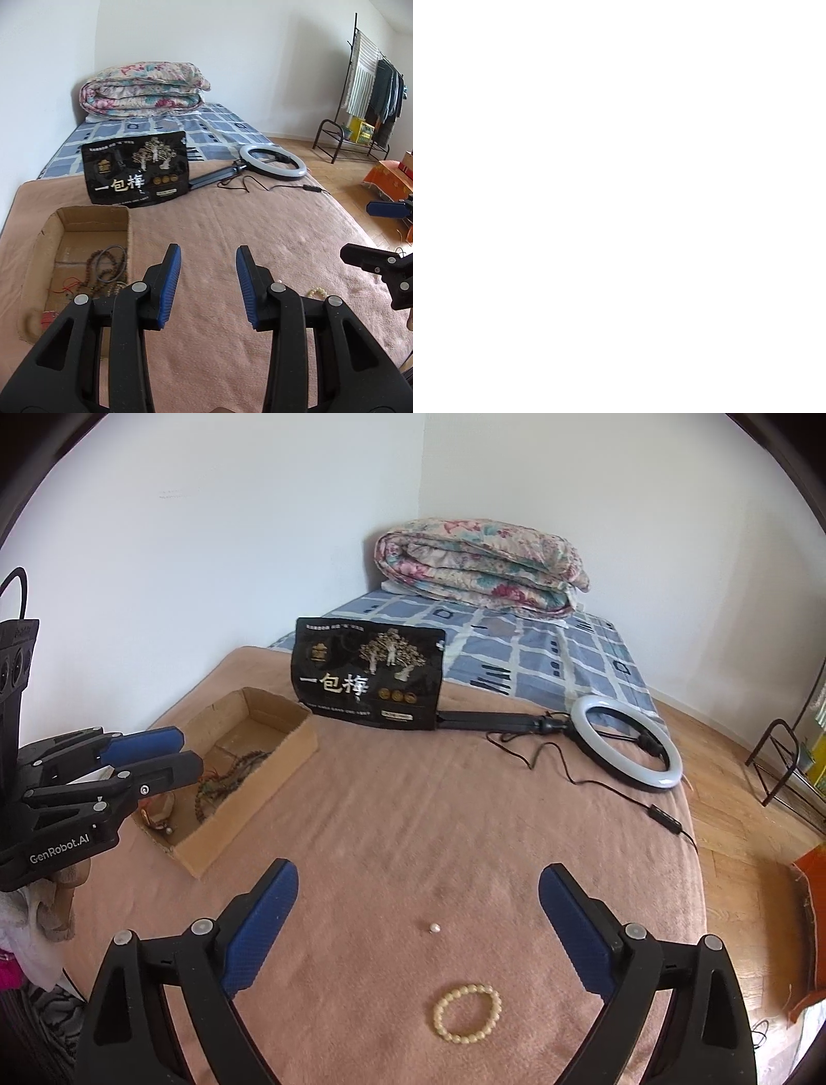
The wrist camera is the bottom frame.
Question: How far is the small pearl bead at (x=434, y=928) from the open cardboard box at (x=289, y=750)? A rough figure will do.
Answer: 26cm

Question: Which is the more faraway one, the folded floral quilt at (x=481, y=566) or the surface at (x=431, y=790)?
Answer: the folded floral quilt at (x=481, y=566)

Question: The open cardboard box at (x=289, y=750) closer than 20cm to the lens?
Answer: no

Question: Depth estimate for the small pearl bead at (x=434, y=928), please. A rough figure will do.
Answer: 27cm

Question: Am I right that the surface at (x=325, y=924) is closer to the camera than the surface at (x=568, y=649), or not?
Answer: yes

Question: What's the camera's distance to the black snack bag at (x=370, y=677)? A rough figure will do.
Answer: 45cm

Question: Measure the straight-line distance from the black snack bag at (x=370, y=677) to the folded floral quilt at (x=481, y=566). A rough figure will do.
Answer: 76cm

